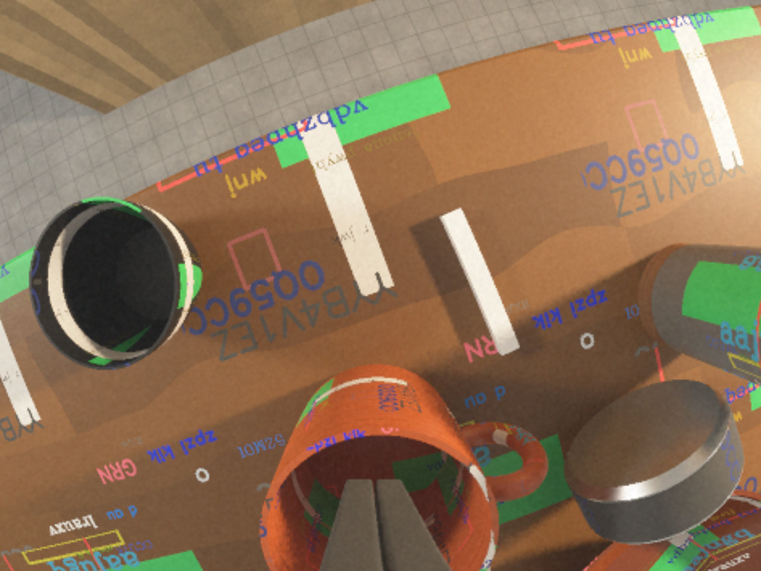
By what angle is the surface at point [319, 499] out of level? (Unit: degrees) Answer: 87°.
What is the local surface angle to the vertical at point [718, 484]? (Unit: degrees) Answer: 76°.
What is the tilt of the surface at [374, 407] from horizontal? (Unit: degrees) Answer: 90°.
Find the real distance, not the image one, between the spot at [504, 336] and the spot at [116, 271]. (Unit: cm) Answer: 19.3 centimetres.
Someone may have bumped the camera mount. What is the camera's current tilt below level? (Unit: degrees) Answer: 85°.
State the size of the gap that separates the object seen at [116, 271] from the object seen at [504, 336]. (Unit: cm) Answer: 11.1 centimetres.
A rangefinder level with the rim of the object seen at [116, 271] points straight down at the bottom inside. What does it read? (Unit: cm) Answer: 6.2 centimetres.
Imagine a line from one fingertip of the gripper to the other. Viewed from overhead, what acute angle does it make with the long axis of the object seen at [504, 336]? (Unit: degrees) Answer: 63°.
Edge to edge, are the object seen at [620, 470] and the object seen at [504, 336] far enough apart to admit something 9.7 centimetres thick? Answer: Nope.
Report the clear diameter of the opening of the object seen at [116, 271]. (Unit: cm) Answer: 6.5 centimetres.
